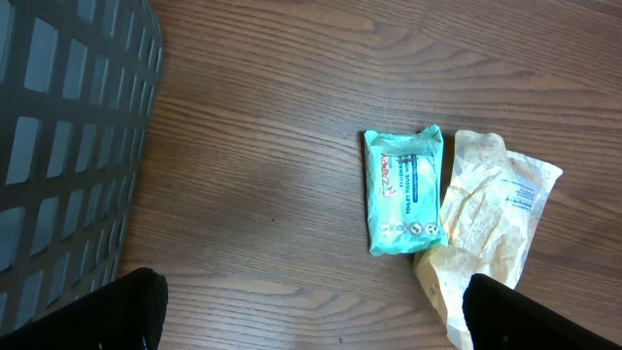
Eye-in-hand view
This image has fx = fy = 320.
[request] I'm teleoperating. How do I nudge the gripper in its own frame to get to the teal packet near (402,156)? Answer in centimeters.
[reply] right 8.7 cm, down 4.5 cm, forward 21.3 cm
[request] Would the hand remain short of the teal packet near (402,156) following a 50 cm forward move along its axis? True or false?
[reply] false
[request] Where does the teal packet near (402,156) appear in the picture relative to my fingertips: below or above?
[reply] above
